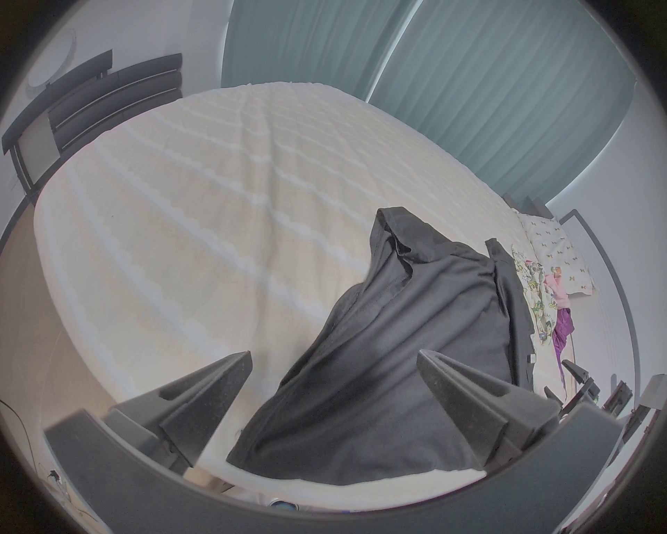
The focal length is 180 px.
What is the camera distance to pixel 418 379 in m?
0.157

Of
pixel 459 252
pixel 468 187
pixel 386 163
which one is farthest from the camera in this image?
pixel 468 187

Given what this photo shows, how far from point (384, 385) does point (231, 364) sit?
0.135 m

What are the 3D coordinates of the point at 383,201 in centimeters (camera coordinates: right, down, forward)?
(8.6, -11.2, 29.5)

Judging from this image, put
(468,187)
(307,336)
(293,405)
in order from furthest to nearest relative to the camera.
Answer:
(468,187) → (307,336) → (293,405)

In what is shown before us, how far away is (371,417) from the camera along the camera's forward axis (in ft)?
0.412

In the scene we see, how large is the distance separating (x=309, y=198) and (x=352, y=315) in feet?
0.537

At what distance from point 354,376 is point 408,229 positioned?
206mm

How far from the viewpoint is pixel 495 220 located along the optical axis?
0.569 metres

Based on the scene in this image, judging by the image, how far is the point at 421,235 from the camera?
0.861ft

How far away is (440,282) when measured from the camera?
240mm

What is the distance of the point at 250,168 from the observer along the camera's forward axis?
229 mm

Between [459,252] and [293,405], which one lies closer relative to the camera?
[293,405]

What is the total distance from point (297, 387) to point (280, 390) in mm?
13

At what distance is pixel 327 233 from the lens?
21.7cm

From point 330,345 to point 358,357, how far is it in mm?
28

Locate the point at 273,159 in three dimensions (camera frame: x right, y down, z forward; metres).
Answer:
(-0.095, -0.172, 0.255)

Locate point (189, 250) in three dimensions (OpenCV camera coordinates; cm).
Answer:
(-14.2, -1.6, 14.9)

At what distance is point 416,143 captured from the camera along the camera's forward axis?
64.4cm

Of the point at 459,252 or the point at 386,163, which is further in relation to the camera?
the point at 386,163

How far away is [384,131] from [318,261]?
0.653 m

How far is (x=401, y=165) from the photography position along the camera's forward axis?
0.418 meters

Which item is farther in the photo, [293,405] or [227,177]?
[227,177]
